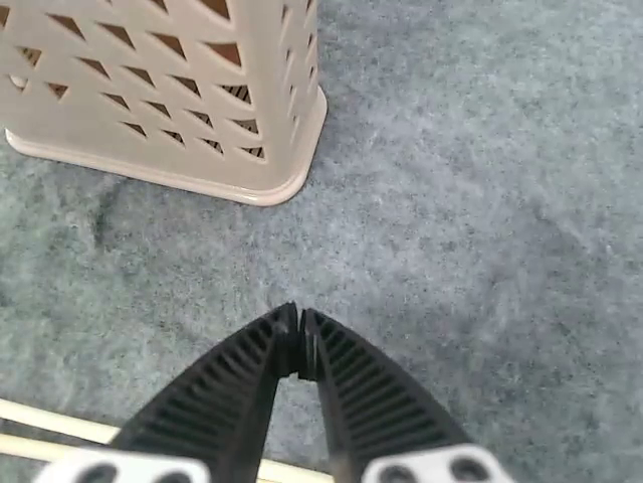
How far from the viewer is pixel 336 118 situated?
0.774 ft

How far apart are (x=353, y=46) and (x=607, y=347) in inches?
7.47

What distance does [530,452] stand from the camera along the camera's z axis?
6.54 inches

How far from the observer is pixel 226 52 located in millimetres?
139

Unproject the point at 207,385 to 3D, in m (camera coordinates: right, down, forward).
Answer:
(-0.023, 0.031, 0.096)

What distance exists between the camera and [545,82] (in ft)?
0.77

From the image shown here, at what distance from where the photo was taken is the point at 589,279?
192 mm

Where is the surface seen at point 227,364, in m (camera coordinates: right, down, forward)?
(-0.020, 0.029, 0.103)

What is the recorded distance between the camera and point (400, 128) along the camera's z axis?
23.3 cm

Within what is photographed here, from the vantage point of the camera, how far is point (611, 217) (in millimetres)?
203

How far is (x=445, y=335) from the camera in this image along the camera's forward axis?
0.19 metres

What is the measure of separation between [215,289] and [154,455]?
123 mm

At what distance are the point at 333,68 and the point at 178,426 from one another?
8.23 inches

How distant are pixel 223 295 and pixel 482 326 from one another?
0.360ft

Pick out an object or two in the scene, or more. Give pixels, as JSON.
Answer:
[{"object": "basket", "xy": [200, 91]}]
